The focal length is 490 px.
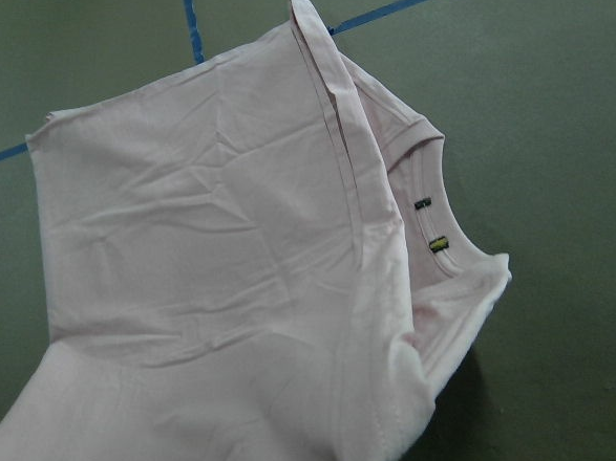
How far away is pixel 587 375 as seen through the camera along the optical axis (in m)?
0.303

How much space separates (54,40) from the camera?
1.737ft

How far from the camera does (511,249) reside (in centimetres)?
33.8

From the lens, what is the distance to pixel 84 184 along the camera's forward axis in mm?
434

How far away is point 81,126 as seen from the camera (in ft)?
1.470

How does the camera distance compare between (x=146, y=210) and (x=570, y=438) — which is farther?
(x=146, y=210)

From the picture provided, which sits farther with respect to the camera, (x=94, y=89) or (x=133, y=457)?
(x=94, y=89)

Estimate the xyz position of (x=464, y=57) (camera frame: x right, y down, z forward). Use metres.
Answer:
(0.127, -0.141, 0.392)

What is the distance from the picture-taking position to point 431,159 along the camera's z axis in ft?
1.135

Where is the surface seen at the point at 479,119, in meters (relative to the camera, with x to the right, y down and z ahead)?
(0.132, -0.085, 0.373)

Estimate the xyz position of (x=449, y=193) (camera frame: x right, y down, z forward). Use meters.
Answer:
(0.106, -0.028, 0.362)

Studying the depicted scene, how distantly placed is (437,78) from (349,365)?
271mm

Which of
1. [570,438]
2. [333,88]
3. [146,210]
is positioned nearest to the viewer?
[570,438]

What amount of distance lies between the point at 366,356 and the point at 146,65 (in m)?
0.393

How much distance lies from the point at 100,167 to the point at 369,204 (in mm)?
249

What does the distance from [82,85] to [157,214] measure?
196 millimetres

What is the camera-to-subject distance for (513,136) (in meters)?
0.362

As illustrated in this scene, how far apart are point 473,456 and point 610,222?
0.181 m

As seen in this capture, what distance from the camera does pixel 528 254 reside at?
334 mm

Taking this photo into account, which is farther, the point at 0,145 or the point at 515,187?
the point at 0,145

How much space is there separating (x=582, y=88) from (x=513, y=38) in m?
0.068

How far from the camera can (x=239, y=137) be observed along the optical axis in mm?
402

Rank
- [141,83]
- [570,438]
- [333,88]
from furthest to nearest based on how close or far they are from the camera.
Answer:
[141,83] → [333,88] → [570,438]
